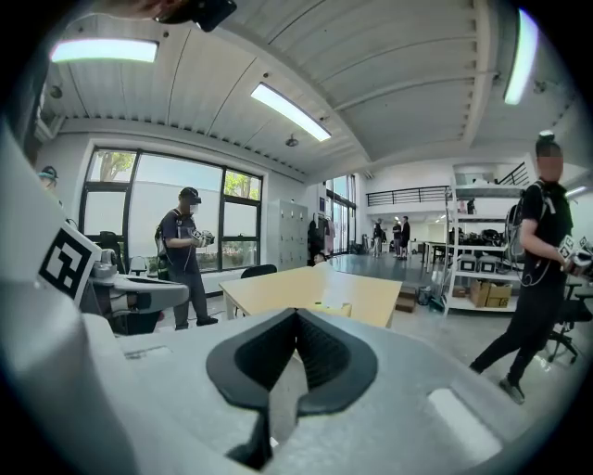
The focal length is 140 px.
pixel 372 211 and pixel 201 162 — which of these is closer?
pixel 201 162

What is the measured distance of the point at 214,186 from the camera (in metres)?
2.32

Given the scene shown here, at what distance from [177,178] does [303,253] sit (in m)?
2.89

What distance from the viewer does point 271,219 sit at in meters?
2.77

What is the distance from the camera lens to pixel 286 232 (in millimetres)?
2758

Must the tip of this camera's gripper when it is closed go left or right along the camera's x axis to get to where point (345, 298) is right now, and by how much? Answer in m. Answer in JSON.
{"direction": "right", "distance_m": 0.265}

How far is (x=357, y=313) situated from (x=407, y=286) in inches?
93.74

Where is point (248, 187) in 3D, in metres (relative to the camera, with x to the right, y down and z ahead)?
(-1.098, -1.112, 2.852)

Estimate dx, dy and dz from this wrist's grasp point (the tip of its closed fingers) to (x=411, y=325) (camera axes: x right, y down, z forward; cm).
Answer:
(144.4, 104.8, 122.2)

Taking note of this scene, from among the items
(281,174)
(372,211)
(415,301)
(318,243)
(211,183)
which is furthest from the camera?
(372,211)

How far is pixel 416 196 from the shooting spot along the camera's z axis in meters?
3.46

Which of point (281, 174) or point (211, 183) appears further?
point (281, 174)

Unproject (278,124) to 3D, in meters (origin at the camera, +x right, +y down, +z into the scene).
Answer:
(-0.312, -1.715, 1.752)

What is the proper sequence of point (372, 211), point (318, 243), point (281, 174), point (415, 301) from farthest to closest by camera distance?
point (372, 211), point (318, 243), point (281, 174), point (415, 301)

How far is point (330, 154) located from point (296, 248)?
2.08 meters

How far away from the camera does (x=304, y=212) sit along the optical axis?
311.1cm

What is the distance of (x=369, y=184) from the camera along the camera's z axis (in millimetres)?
4611

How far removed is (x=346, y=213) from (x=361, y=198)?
79.5 cm

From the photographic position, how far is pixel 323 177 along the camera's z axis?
10.577ft

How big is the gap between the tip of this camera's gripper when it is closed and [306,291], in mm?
789

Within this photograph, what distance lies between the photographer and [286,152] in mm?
2550

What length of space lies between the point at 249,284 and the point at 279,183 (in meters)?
2.71

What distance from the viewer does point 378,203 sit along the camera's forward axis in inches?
172.04

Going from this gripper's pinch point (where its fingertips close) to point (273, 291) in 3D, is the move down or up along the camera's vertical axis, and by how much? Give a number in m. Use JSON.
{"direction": "down", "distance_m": 0.277}

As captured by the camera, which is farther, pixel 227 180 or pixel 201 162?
pixel 227 180

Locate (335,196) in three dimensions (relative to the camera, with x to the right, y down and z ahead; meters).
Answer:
(1.323, -1.541, 4.848)

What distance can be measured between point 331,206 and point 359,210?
101.9 cm
